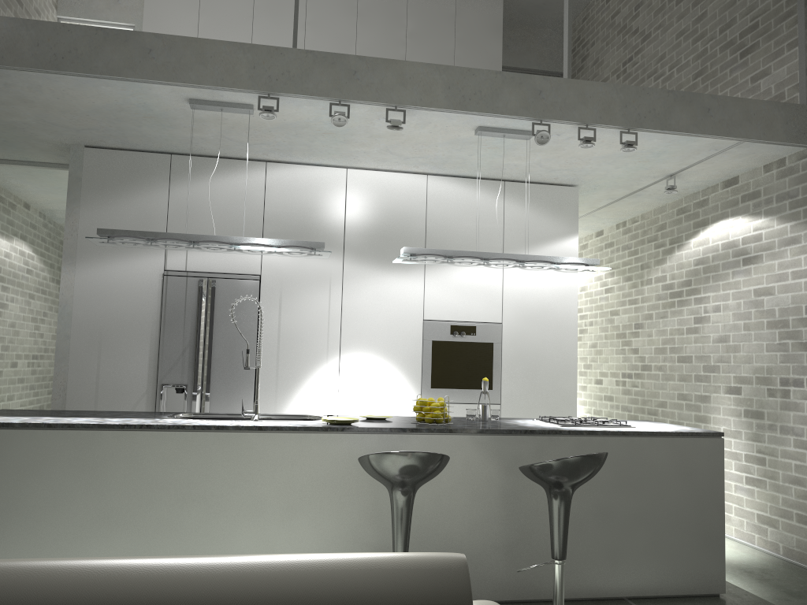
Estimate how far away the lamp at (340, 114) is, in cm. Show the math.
Edges: (339, 101), (339, 127)
Physical span: about 16.2 cm
Span in the image = 127 - 101 = 26 px
Focal length: about 700 px
Depth = focal length * physical span / span in the image = 700 * 16.2 / 26 = 436.2 cm
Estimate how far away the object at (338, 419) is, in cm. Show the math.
Edges: (322, 419), (358, 419)
Physical span: about 21.3 cm
Span in the image = 358 - 322 = 36 px
Depth = focal length * physical span / span in the image = 700 * 21.3 / 36 = 414.2 cm
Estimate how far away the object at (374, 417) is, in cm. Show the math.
Edges: (360, 417), (392, 417)
Physical span: about 20.9 cm
Span in the image = 392 - 360 = 32 px
Depth = focal length * physical span / span in the image = 700 * 20.9 / 32 = 457.2 cm
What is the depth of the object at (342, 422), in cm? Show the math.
Edges: (323, 421), (358, 421)
Physical span: about 20.5 cm
Span in the image = 358 - 323 = 35 px
Depth = focal length * physical span / span in the image = 700 * 20.5 / 35 = 410.0 cm
